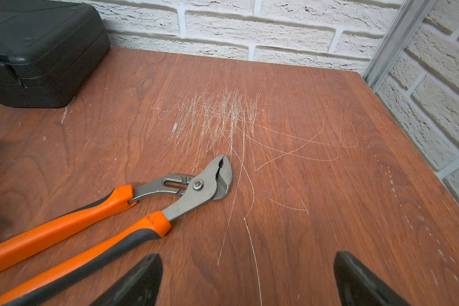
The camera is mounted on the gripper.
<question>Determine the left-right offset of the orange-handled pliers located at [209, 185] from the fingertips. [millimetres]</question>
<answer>39 mm left</answer>
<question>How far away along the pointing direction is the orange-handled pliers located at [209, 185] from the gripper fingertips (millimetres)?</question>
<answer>83 mm</answer>
